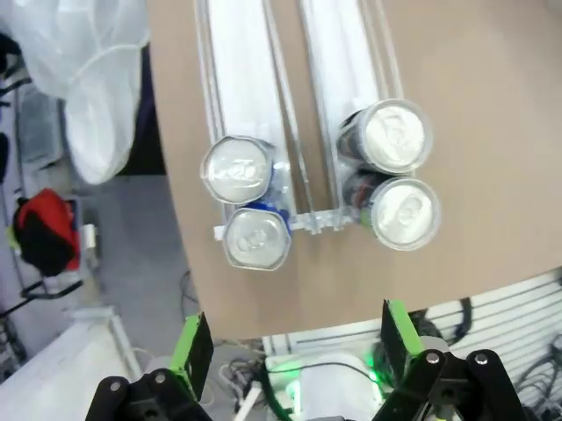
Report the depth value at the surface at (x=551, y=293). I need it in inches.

21.0 in.

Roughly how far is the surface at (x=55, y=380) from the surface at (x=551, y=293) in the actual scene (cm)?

That's roughly 169.0 cm.

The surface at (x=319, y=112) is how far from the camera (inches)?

Looks like 13.6 in.

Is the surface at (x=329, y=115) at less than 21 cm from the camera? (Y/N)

N

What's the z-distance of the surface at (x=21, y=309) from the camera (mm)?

Roughly 1463 mm from the viewpoint.

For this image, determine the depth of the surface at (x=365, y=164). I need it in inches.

The camera is 10.5 in from the surface at (x=365, y=164).

